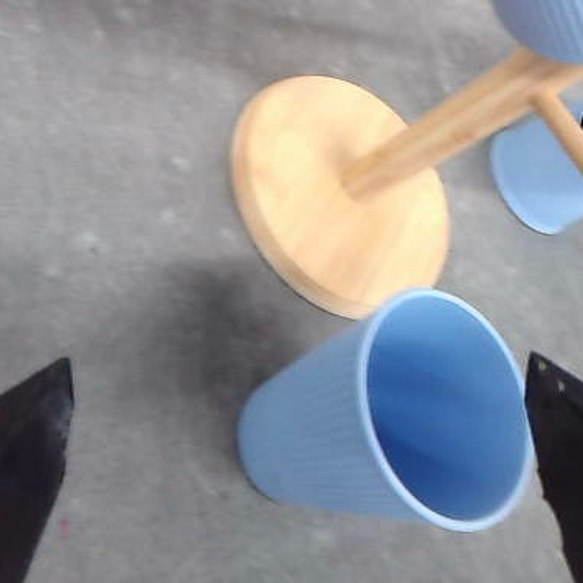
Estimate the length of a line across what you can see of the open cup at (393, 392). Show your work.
Physical size ≈ 7.9 cm
Opposite edges: (374, 513), (410, 289)
Size in the image = √((410 − 374)² + (513 − 289)²) = 227 px
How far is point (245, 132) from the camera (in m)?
0.384
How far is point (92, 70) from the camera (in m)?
0.356
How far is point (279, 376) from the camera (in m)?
0.315
